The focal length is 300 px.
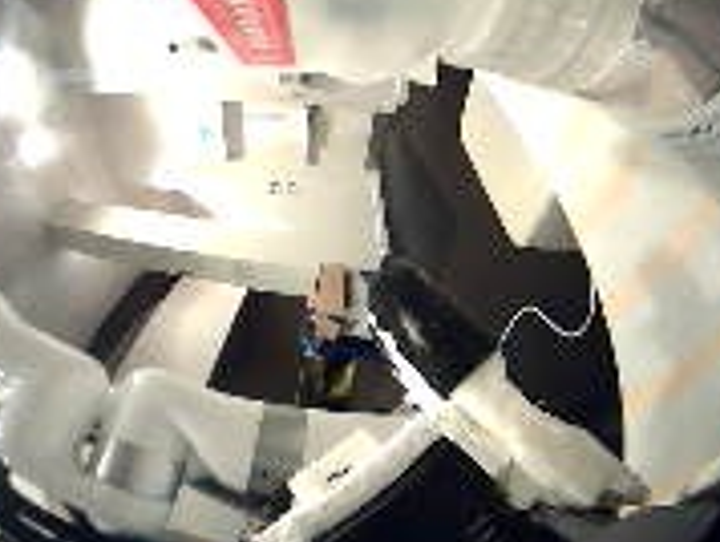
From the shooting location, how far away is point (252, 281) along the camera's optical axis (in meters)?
2.78

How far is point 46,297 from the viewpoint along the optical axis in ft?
7.27

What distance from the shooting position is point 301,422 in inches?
11.14

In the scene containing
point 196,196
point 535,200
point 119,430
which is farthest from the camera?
point 196,196

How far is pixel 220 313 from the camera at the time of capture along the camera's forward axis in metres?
3.94

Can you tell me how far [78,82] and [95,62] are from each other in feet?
1.18

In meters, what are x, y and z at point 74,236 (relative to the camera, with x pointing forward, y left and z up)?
(2.235, 2.800, 0.183)

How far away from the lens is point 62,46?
154.7cm

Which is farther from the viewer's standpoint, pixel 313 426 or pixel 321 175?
pixel 321 175

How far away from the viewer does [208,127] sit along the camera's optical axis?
8.986 ft

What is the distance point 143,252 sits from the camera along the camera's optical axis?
245.6 cm

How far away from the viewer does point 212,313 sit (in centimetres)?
391.5

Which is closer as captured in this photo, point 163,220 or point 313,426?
point 313,426

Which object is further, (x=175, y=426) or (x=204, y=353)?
(x=204, y=353)

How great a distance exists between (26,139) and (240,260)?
2.43 m

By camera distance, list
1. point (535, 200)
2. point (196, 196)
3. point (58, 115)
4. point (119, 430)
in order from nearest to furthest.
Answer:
point (119, 430), point (535, 200), point (58, 115), point (196, 196)

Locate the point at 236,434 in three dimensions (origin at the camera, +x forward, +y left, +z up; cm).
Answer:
(25.5, 9.8, -15.2)

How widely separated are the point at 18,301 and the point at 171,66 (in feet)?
9.33

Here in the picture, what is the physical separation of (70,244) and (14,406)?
133.85 inches

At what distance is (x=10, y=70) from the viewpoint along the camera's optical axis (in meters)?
1.09

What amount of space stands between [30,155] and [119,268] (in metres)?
2.10

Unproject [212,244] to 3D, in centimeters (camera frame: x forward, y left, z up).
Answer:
(254.5, 129.3, 19.6)

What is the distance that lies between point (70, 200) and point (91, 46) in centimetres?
171.2
